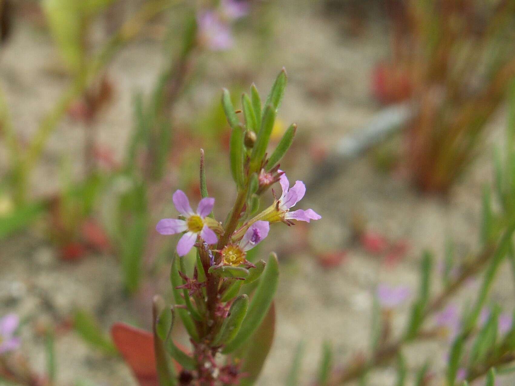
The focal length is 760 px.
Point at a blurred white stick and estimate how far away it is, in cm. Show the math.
Location: (362, 140)
Edge pixels: (308, 184), (410, 104)
Size in the image = sqrt((410 - 308)^2 + (184 - 104)^2) = 130 px
Real size: about 3.8 cm
Distance = focal length * real size / size in the image = 760 * 3.8 / 130 = 22.2 cm
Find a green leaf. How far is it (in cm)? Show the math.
Location: (258, 305)
Edge pixels: (230, 352), (276, 256)
Size in the image = sqrt((276 - 230)^2 + (352 - 256)^2) = 106 px
Real size: about 1.3 cm
Distance = focal length * real size / size in the image = 760 * 1.3 / 106 = 9.3 cm
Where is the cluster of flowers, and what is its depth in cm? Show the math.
Location: (241, 235)
Edge pixels: (159, 232), (313, 210)
Size in the image = sqrt((313 - 159)^2 + (232 - 210)^2) = 156 px
Real size: about 1.8 cm
Distance = focal length * real size / size in the image = 760 * 1.8 / 156 = 8.8 cm
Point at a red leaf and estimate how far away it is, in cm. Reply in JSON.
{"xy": [95, 236], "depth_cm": 18.6}
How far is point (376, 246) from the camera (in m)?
0.20
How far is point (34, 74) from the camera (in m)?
0.25
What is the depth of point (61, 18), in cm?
17.6
